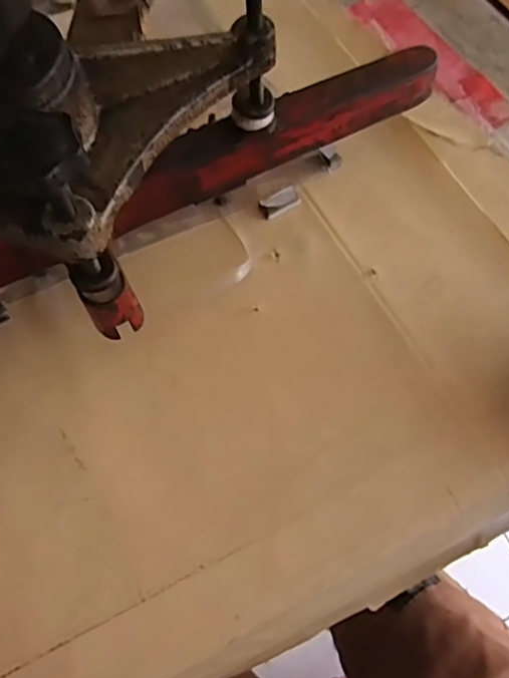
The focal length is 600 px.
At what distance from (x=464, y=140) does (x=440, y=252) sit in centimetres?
10.0

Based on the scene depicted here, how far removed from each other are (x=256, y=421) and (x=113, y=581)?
10.9 cm

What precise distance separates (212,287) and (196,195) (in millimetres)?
57

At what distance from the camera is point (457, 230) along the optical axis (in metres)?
0.387

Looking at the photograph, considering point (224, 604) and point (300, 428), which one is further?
point (300, 428)

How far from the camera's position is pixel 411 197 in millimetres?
399

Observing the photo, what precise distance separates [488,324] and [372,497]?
12.8 cm

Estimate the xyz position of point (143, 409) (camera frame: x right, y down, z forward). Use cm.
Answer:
(-6.3, 4.0, 34.0)

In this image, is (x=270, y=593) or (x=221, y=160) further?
(x=221, y=160)

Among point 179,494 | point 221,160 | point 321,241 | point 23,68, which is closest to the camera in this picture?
point 23,68

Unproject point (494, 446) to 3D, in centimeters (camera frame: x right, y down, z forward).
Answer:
(13.0, 5.9, 32.3)

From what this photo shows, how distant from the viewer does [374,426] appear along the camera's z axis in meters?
0.329

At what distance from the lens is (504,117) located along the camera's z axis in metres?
0.433

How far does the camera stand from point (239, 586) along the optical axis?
301 mm

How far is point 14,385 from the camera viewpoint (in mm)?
353

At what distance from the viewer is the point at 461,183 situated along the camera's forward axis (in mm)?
404

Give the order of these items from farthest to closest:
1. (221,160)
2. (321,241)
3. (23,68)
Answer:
(321,241), (221,160), (23,68)

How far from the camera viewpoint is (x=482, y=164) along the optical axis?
41.2 centimetres

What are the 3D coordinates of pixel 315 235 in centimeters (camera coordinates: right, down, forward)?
(4.0, -6.8, 39.1)

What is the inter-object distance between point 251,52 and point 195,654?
295mm

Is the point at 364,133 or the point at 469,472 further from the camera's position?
the point at 364,133

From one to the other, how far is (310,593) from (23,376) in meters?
0.203

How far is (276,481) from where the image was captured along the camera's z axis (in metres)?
0.319
